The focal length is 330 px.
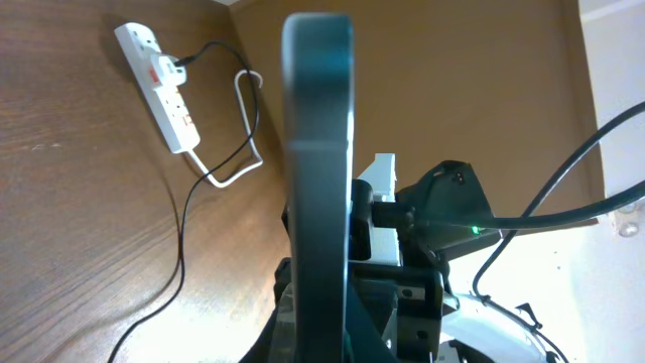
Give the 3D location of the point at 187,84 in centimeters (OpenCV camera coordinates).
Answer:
(-26.1, -18.9, 62.8)

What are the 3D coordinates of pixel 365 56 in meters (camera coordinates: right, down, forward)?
(0.109, -0.324, 0.846)

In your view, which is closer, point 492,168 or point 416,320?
point 416,320

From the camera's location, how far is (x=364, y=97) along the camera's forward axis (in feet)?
2.86

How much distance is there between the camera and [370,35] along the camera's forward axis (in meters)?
0.83

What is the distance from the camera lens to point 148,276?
17.11 inches

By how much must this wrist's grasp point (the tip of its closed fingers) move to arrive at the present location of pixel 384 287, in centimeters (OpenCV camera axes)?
(3.5, 2.6, 8.8)

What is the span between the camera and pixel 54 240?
1.110ft

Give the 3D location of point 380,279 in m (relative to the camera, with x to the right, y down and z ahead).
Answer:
(0.034, 0.058, 0.193)

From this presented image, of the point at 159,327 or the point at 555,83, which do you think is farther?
the point at 555,83

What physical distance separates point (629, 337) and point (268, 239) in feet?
9.57

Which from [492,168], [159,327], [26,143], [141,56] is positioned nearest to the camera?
[26,143]

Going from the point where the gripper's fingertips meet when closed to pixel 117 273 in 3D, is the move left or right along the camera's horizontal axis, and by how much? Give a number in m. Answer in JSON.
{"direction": "left", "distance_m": 0.249}

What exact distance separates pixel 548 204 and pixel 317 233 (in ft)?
3.18

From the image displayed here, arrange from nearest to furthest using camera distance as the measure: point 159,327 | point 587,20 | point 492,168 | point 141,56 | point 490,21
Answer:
1. point 159,327
2. point 141,56
3. point 490,21
4. point 492,168
5. point 587,20

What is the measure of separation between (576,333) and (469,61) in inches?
101.35

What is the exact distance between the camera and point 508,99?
2.601 feet

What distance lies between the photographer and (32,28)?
375 mm

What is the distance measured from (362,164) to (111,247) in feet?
2.13

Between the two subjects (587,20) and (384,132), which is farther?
(587,20)

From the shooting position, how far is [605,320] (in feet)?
7.54

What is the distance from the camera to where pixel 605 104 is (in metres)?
1.69

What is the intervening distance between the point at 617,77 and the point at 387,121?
5.159 feet

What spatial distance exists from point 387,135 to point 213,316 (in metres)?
0.60

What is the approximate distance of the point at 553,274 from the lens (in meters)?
2.28

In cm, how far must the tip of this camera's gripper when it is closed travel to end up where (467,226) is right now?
16.6

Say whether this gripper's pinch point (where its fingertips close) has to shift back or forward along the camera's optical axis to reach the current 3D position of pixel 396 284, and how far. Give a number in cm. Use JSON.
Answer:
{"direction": "forward", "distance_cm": 9.7}
